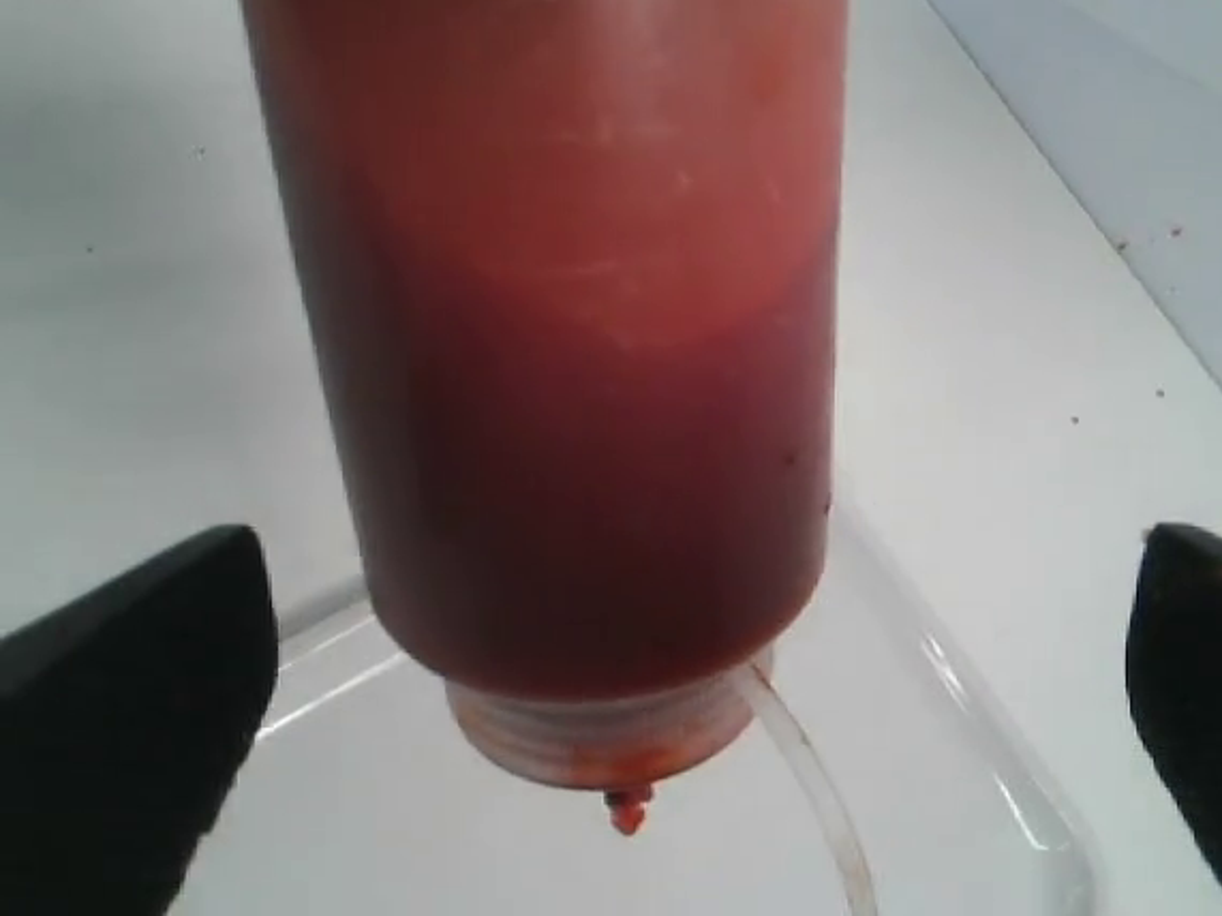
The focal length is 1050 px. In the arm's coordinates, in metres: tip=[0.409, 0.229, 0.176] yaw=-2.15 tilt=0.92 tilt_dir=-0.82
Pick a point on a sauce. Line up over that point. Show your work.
Sauce: pixel (600, 529)
Spot straight below the gripper: (442, 838)
Error right in the image ≈ -0.018 m, ignoring height (the point only appears right of the landing spot because of the viewpoint)
Error up in the image ≈ 0.004 m
Image right, in the arm's axes = (cos(yaw), sin(yaw)) = (cos(-2.15), sin(-2.15)) = (-0.547, -0.837)
Image up, in the arm's axes = (-sin(yaw), cos(yaw)) = (0.837, -0.547)
Move = error right × image right + error up × image up = -0.018 × (-0.547, -0.837) + 0.004 × (0.837, -0.547) = (0.013, 0.013) m
New position = tip + move = (0.409, 0.229) + (0.013, 0.013) = (0.422, 0.242) m
Length of the move = √(0.013² + 0.013²) = 0.018 m
Lined up before moving (within 0.02 m)? 0.018 < 0.02, so yes
